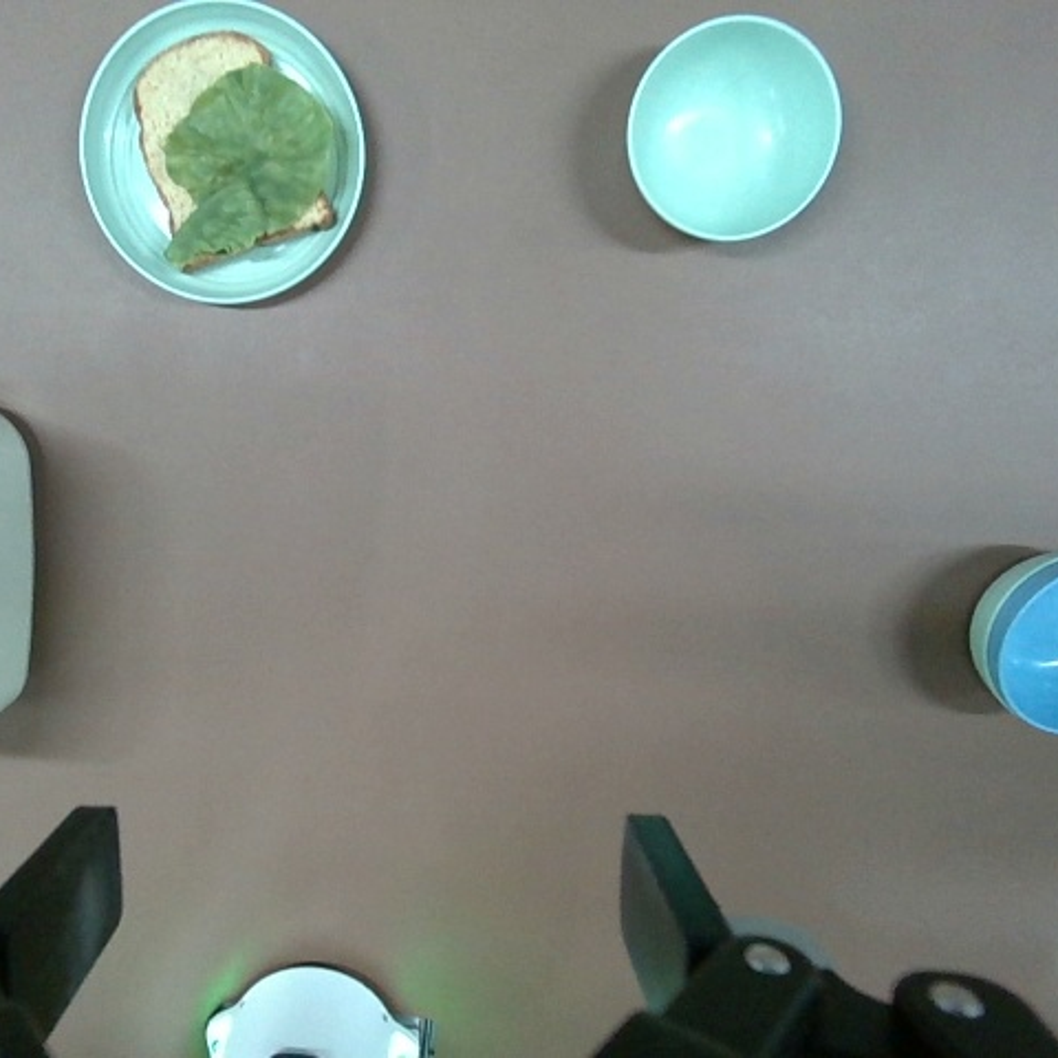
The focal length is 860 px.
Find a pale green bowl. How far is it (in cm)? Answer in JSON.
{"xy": [735, 115], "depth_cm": 57.9}
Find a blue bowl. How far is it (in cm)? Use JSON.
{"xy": [1048, 627], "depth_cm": 63.6}
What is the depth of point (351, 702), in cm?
69.3
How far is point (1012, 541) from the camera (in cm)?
64.4
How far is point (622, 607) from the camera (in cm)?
66.6
